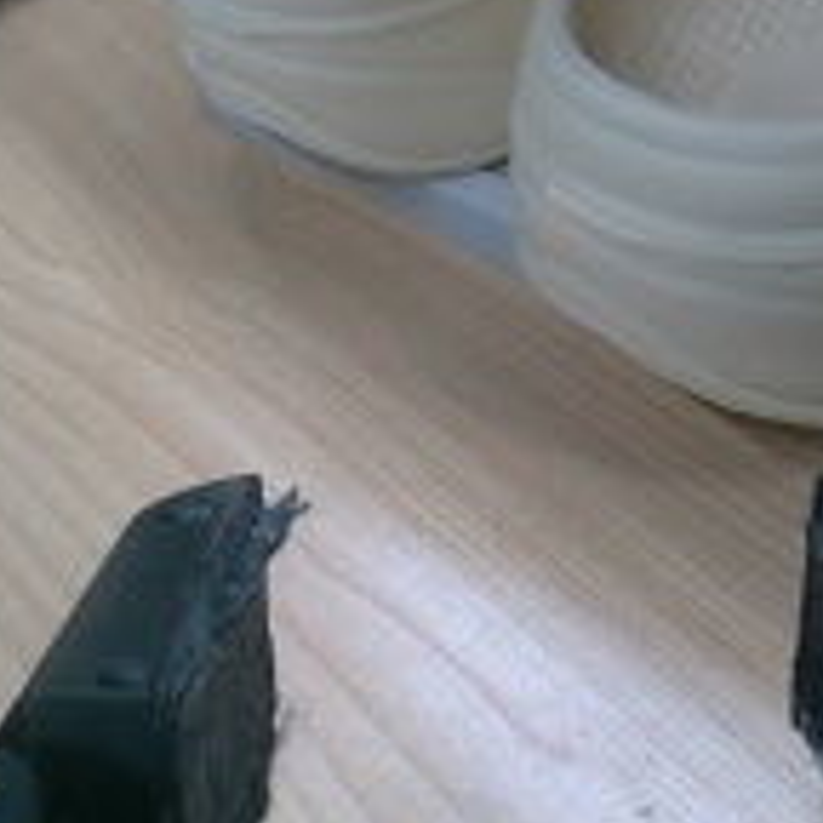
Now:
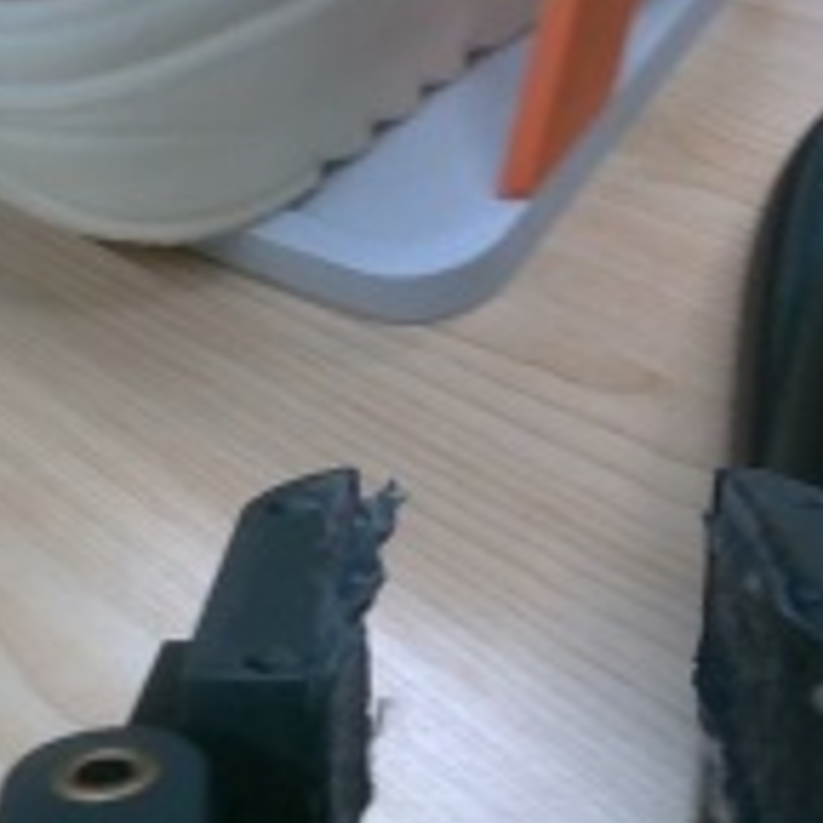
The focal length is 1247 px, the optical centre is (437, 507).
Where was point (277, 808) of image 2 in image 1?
on the gripper
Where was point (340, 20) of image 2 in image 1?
out of view
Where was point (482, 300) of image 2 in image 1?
out of view
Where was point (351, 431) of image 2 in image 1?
out of view
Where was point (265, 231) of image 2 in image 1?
out of view
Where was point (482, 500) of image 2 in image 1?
out of view
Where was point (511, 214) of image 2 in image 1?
out of view
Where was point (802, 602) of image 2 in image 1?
on the gripper
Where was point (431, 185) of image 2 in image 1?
out of view
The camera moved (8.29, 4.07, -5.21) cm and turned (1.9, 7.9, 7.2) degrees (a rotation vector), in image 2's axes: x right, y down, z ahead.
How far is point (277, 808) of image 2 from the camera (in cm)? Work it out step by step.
Same point in image 1: it moves with the camera, so can't triangulate
Depth: about 7.7 cm
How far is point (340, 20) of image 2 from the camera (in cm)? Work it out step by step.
Same point in image 1: out of view, so can't triangulate
Depth: about 23.8 cm
